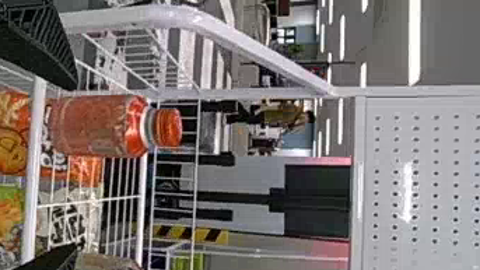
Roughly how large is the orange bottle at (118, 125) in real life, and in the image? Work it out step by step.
Actual span ≈ 13.1 cm
Endpoints: (49, 125), (181, 125)
Span in pixels = 181 - 49 = 132 px
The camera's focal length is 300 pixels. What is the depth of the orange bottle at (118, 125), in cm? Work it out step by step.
Distance = focal length * actual span / span in pixels = 300 * 13.1 / 132 = 29.8 cm
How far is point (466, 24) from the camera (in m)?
2.758
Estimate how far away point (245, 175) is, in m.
1.981
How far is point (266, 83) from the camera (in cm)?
903.1
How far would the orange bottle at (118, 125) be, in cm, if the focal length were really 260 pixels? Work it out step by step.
Distance = focal length * actual span / span in pixels = 260 * 13.1 / 132 = 25.8 cm
